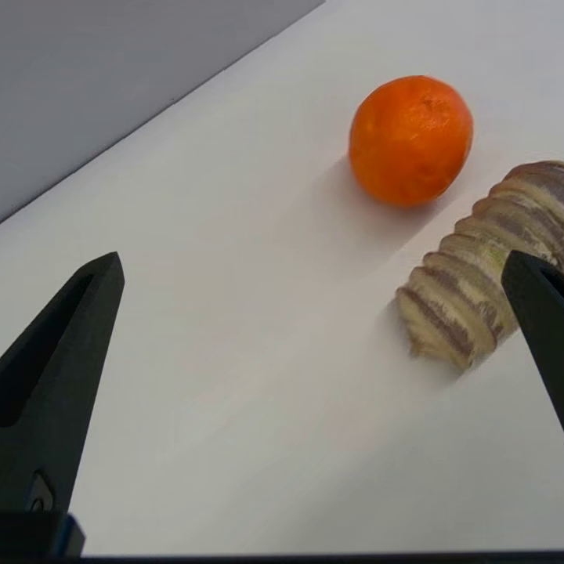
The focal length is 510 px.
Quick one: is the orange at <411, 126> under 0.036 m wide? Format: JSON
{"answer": false}
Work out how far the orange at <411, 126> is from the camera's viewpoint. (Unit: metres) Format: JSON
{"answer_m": 0.288}
